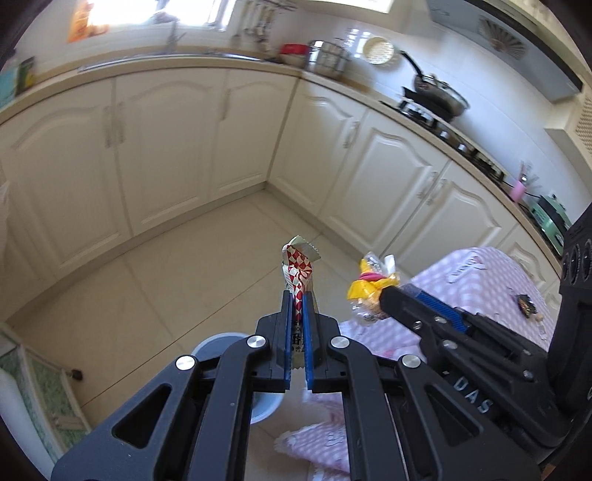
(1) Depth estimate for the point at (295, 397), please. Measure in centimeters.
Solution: ~66.9 cm
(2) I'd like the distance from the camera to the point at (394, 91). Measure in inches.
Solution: ~44.9 in
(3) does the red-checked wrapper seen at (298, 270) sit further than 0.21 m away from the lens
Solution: nope
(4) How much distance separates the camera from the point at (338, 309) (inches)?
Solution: ~39.5 in
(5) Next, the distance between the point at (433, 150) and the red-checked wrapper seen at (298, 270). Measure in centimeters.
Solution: ~90.4 cm
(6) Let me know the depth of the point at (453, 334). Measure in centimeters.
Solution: ~7.9 cm
